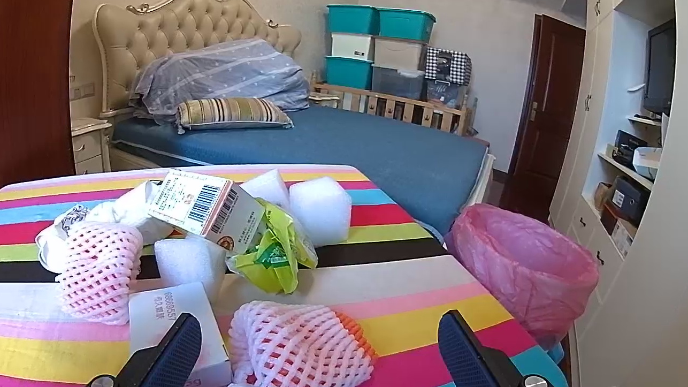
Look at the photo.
<question>If the thin pink plastic bin liner and the green wrapper were packed into a tray keeping their left-to-right order from the photo, which end would the thin pink plastic bin liner go in, right or left?</question>
<answer>right</answer>
<question>In image pixel coordinates, with x growing rightward, does the green wrapper have a larger x value than the thin pink plastic bin liner?</question>
<answer>no</answer>
<question>Which side should I shove the barcoded carton at pixel [207, 206] from, right or left, so it slides out of the frame across the closer side edge?</question>
<answer>right</answer>
